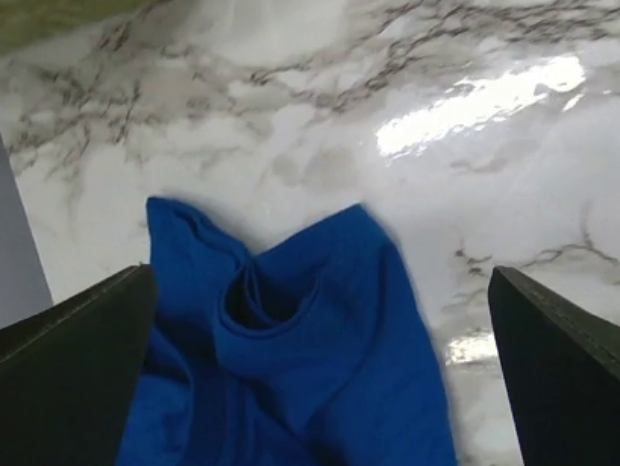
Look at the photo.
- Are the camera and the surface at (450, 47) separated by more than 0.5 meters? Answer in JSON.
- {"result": false}
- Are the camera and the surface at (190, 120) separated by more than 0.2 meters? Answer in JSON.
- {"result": true}
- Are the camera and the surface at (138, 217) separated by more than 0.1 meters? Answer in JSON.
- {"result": true}
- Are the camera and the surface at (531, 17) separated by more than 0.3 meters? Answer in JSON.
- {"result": false}
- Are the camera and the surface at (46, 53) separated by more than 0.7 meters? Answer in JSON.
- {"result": false}
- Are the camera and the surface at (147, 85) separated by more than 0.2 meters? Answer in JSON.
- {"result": true}
